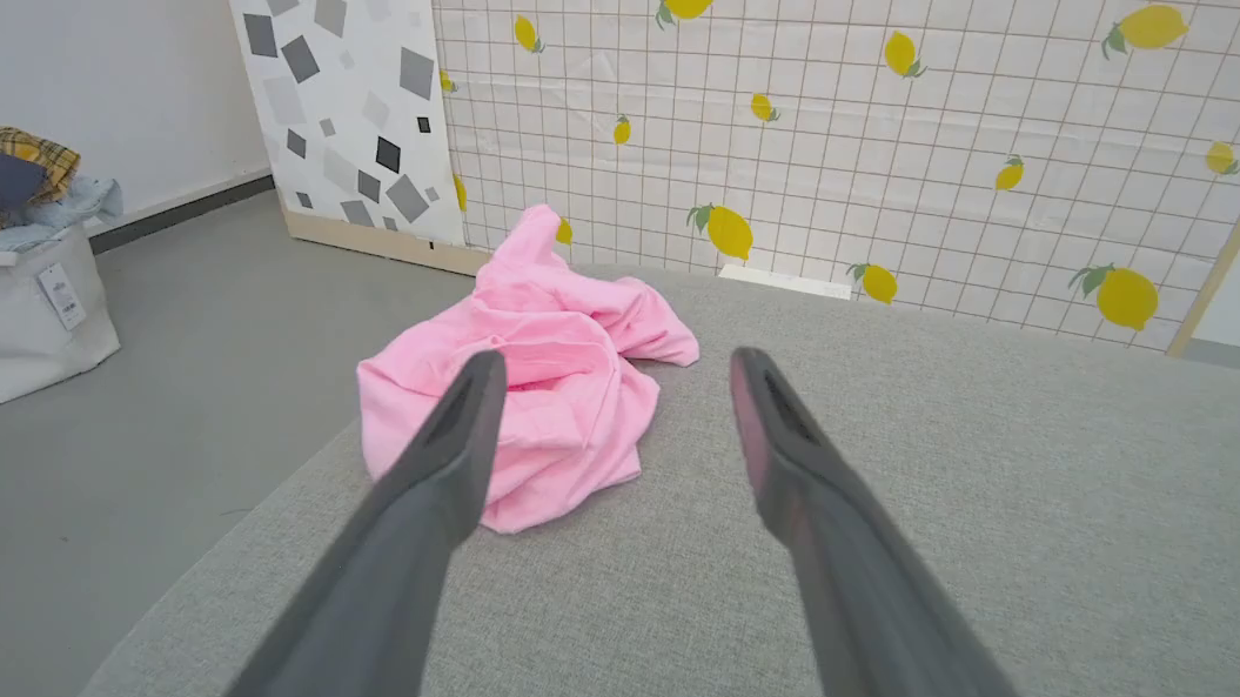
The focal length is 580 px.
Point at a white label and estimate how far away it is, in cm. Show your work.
Location: (62, 299)
Edges: (47, 267), (75, 324)
Apparent size = √((75 − 47)² + (324 − 267)²) = 64 px
Physical size ≈ 10.3 cm
Distance from the camera = focal length × physical size / apparent size = 580 × 10.3 / 64 = 93.3 cm
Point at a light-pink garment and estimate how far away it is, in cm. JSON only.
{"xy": [564, 322], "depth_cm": 33.2}
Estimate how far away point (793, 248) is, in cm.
96.3
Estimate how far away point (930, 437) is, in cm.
32.0
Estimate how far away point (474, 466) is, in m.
0.09
